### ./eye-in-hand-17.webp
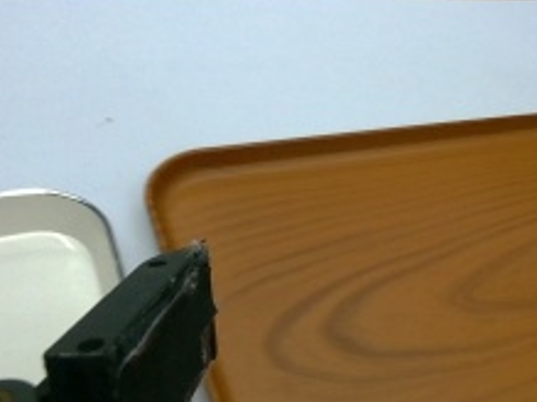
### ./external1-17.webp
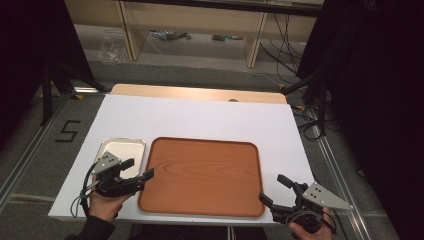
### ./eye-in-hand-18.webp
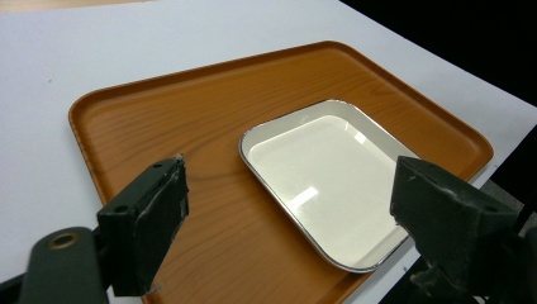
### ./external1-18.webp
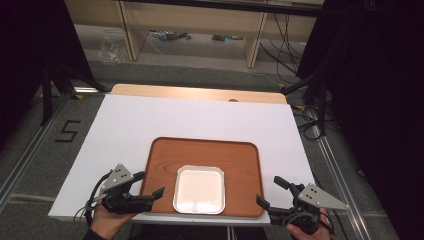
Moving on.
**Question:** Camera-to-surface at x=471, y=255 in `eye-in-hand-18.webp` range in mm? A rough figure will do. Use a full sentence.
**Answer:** The surface at x=471, y=255 in `eye-in-hand-18.webp` lies at roughly 63 mm from the camera.

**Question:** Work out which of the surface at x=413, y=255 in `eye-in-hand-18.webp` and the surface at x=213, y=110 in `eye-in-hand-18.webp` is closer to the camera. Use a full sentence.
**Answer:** The nearer to the camera, of the surface at x=413, y=255 in `eye-in-hand-18.webp` and the surface at x=213, y=110 in `eye-in-hand-18.webp`, is the surface at x=413, y=255 in `eye-in-hand-18.webp`.

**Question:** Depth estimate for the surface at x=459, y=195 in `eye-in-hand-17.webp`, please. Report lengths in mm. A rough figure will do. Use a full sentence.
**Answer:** Measured from the camera, the surface at x=459, y=195 in `eye-in-hand-17.webp` is 294 mm away.

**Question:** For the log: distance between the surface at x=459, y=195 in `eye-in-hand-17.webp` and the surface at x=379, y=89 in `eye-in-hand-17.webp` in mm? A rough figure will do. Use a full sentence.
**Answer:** The 3D distance between the surface at x=459, y=195 in `eye-in-hand-17.webp` and the surface at x=379, y=89 in `eye-in-hand-17.webp` comes to 116 mm.

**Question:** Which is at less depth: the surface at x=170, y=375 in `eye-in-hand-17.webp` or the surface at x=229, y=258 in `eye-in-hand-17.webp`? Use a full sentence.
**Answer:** When the surface at x=170, y=375 in `eye-in-hand-17.webp` and the surface at x=229, y=258 in `eye-in-hand-17.webp` are compared by distance to the camera, the closer is the surface at x=170, y=375 in `eye-in-hand-17.webp`.

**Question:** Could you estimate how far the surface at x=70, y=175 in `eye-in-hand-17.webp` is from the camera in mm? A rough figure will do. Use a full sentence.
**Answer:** The distance from the camera to the surface at x=70, y=175 in `eye-in-hand-17.webp` is 272 mm.

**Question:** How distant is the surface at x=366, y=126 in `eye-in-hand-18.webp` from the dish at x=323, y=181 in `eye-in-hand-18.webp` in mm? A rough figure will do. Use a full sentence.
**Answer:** Between the dish at x=323, y=181 in `eye-in-hand-18.webp` and the surface at x=366, y=126 in `eye-in-hand-18.webp`, the distance is 96 mm.

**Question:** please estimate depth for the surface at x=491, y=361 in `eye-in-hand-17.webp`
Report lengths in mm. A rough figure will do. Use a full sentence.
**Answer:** The range from the camera to the surface at x=491, y=361 in `eye-in-hand-17.webp` is 212 mm.

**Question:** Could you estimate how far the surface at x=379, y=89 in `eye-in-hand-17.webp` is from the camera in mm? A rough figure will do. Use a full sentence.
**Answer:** The camera sees the surface at x=379, y=89 in `eye-in-hand-17.webp` at a depth of 376 mm.

